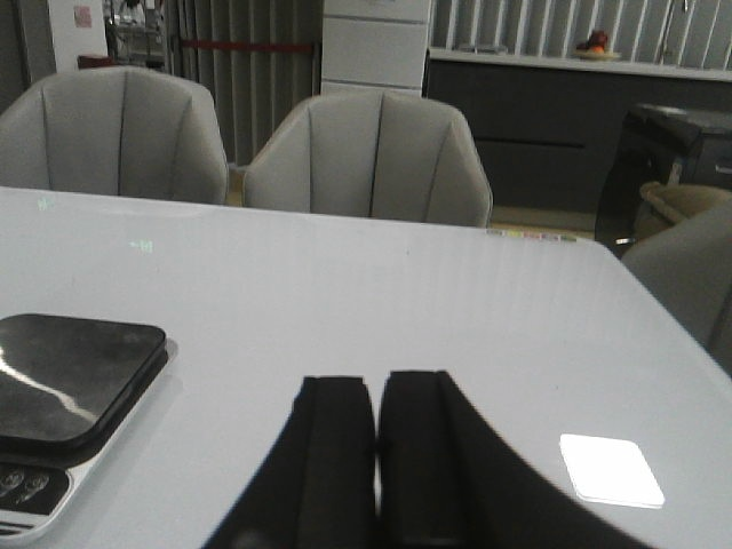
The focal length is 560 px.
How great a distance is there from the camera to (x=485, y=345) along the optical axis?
0.558 m

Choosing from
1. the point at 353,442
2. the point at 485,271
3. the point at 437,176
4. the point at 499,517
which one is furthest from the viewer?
the point at 437,176

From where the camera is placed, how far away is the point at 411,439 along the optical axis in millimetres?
99

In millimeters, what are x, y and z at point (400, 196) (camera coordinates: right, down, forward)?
(80, -136, 1172)

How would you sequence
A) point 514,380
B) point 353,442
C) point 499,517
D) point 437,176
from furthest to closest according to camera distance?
point 437,176 > point 514,380 > point 353,442 > point 499,517

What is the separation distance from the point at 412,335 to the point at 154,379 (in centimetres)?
24.8

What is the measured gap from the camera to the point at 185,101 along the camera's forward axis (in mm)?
1143

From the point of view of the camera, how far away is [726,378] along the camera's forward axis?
1.772ft

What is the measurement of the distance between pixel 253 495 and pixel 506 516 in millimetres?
36

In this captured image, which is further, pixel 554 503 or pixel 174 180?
pixel 174 180

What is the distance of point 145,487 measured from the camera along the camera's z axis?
359mm

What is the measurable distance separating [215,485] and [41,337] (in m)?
0.188

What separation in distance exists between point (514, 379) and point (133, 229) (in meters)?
0.549

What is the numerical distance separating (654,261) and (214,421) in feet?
2.097

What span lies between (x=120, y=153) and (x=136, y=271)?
25.36 inches

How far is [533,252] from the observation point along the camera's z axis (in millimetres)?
809

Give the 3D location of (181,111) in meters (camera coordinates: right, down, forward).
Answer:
(-0.365, -0.301, 1.140)

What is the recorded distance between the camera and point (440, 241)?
32.34 inches

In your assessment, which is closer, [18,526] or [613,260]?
[18,526]

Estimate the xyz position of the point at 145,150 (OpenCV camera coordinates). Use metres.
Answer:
(-0.450, -0.230, 1.176)

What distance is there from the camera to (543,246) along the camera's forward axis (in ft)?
2.746

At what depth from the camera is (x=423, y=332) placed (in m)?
0.573

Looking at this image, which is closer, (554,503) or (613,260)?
(554,503)
